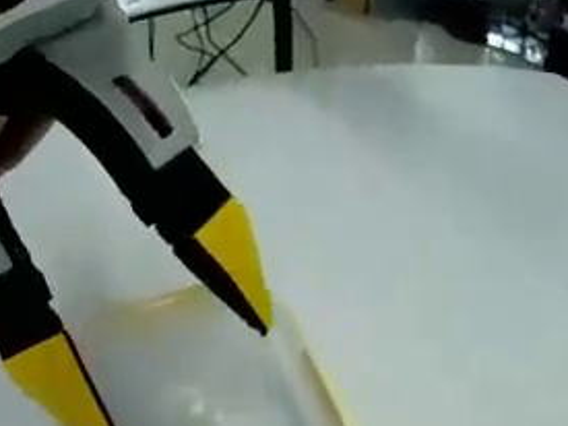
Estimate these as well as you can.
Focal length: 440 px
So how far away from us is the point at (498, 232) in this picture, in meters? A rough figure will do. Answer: That's 0.36 m.
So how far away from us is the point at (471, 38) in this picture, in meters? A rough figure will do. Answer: That's 3.98 m.
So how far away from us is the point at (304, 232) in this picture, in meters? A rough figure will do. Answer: That's 0.35 m.
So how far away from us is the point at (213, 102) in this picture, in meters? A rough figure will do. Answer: That's 0.56 m.
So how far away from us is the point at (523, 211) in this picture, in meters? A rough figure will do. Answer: That's 0.39 m.
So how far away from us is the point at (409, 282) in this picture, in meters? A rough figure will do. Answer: That's 0.31 m.
